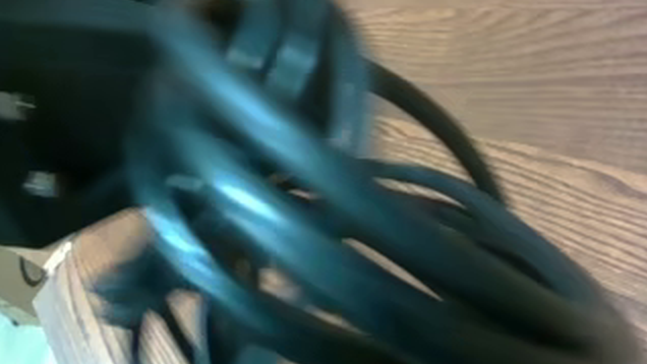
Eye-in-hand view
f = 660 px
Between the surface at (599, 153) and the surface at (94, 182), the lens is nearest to the surface at (94, 182).
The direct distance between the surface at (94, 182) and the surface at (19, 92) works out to 2.7 cm.
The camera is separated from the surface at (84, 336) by 76.4 cm.
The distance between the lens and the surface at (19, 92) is 11.6 cm.
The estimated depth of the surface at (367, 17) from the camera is 74.0 cm.
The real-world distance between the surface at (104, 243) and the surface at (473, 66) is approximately 54.0 cm.
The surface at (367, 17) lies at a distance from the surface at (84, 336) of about 49.7 cm.
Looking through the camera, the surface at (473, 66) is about 58.1 cm away.
